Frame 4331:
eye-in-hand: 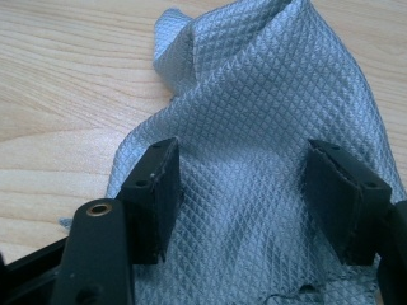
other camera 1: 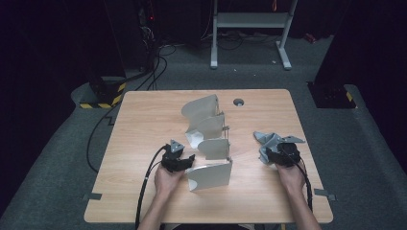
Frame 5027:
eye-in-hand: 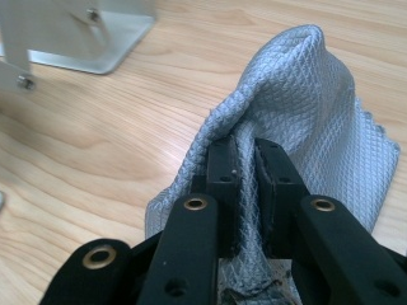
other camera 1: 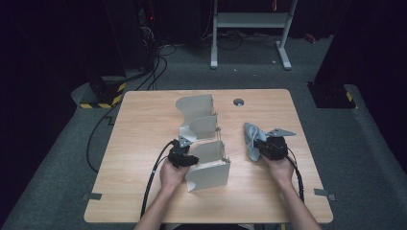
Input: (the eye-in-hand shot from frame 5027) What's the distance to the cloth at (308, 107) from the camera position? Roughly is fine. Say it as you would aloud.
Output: Ten centimetres.
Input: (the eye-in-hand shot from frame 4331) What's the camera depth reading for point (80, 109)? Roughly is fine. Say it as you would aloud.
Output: Fourteen centimetres.
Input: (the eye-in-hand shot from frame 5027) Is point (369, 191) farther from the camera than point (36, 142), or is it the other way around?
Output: Point (36, 142).
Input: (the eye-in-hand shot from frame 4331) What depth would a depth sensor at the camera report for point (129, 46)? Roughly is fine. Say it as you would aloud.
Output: Sixteen centimetres.
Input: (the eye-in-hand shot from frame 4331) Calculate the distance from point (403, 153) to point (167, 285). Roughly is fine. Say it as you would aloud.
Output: Eleven centimetres.
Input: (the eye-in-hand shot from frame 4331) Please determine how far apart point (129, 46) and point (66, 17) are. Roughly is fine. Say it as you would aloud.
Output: Five centimetres.
